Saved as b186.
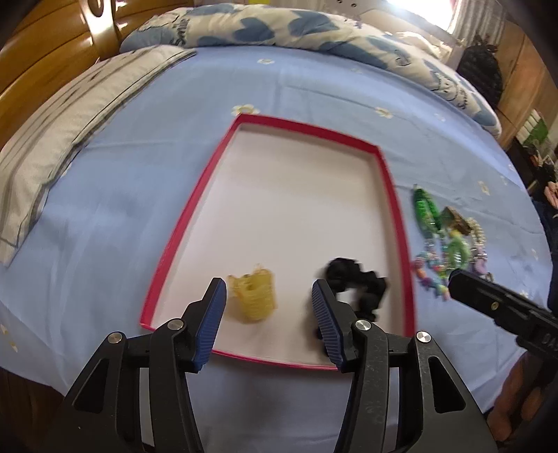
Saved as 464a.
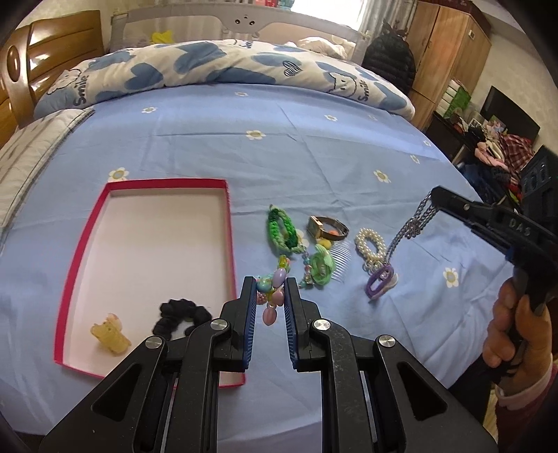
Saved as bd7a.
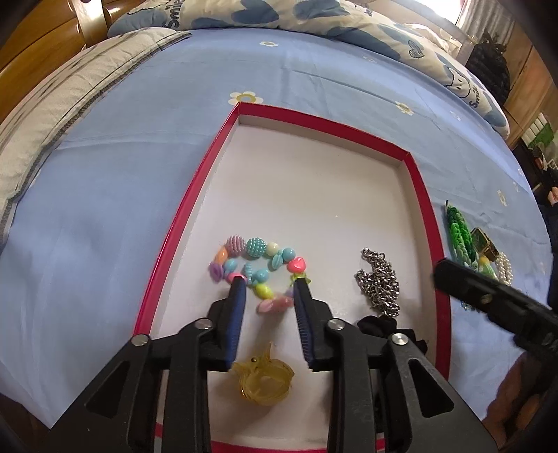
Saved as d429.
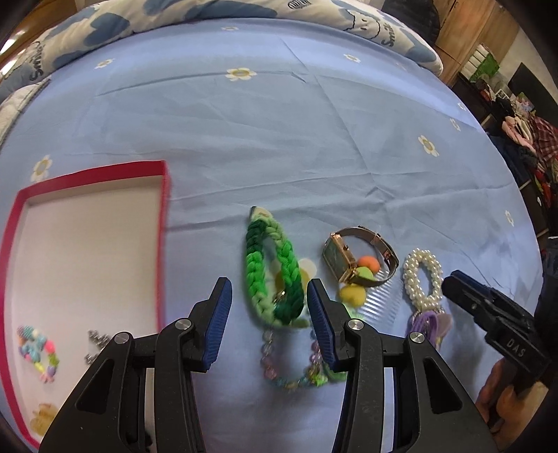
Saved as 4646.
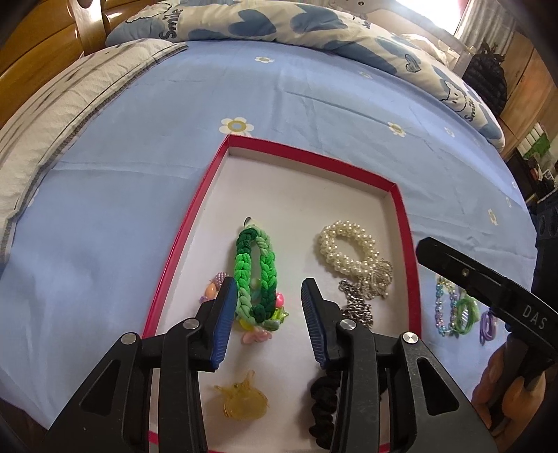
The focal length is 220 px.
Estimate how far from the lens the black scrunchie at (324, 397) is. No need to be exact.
4 inches.

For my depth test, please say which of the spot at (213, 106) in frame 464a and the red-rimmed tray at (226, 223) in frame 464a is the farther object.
The spot at (213, 106) in frame 464a.

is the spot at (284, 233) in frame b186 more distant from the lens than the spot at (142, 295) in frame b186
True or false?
True.

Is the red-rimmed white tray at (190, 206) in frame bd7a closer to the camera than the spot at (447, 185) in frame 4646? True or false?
True.

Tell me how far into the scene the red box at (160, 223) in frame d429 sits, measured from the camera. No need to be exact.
5 inches.

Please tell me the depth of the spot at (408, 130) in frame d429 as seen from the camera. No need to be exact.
11 inches.

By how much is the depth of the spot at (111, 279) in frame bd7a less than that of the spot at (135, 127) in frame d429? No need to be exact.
3 inches.

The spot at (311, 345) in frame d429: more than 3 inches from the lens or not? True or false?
True.

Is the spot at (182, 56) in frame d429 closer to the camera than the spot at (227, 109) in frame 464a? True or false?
True.

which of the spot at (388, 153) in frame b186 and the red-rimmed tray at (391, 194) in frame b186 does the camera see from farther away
The spot at (388, 153) in frame b186.

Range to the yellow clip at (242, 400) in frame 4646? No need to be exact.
4 inches.

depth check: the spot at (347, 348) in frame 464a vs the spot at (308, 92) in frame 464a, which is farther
The spot at (308, 92) in frame 464a.

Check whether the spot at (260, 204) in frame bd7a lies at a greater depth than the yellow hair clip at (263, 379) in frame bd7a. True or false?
True.

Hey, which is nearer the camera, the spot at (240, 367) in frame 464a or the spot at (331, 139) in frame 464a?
The spot at (240, 367) in frame 464a.

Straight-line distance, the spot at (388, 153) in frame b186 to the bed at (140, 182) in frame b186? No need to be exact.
15 inches.

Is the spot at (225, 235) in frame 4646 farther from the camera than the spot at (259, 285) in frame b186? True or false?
True.

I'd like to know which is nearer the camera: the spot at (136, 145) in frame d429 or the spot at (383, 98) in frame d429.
The spot at (136, 145) in frame d429.

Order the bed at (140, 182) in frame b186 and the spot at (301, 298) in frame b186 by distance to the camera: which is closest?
The spot at (301, 298) in frame b186.

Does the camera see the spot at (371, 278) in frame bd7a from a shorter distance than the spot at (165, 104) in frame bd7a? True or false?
True.

